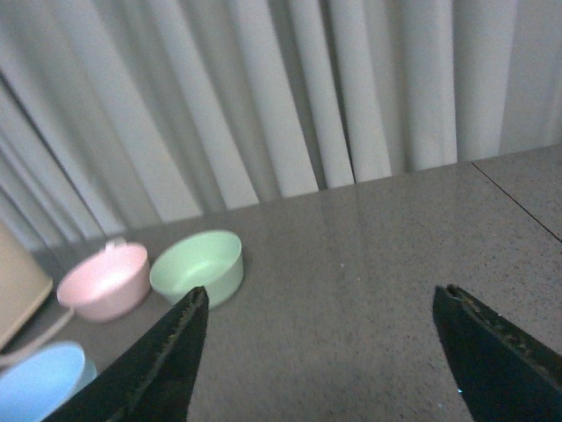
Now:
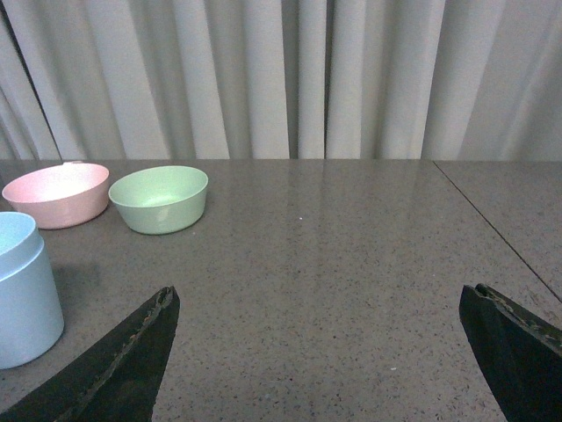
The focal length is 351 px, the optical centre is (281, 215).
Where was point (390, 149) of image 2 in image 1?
[422, 157]
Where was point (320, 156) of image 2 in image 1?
[350, 181]
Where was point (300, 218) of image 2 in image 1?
[341, 264]
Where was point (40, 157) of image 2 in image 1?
[86, 237]
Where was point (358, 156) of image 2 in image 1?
[390, 173]
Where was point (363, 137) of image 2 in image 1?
[390, 152]
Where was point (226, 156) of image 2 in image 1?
[256, 201]
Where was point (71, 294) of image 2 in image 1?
hidden
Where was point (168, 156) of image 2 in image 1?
[200, 212]
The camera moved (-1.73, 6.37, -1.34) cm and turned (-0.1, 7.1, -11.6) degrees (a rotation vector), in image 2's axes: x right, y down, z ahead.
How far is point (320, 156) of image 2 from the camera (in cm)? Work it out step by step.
Match in image 1: (350, 181)
Lens distortion: small
Corrected for the turn = (350, 181) rotated by (0.1, -7.1, 11.6) degrees = (311, 191)
Shift in y = 191 - 156 = 35 px
Pixels from centre = 191 - 215 = -24 px
Depth = (focal length * move down - pixels from centre * move ahead) / shift = (351 * 6.37 - (-24) * (-1.34)) / 35 = (2235.87 - 32.16) / 35 = 2203.71 / 35 = 63.0 cm
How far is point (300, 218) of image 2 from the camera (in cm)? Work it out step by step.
Match in image 1: (341, 264)
Lens distortion: small
Corrected for the turn = (341, 264) rotated by (0.1, -7.1, 11.6) degrees = (286, 269)
Shift in y = 269 - 218 = 51 px
Pixels from centre = 269 - 215 = 54 px
Depth = (focal length * move down - pixels from centre * move ahead) / shift = (351 * 6.37 - 54 * (-1.34)) / 51 = (2235.87 - (-72.36)) / 51 = 2308.23 / 51 = 45.3 cm
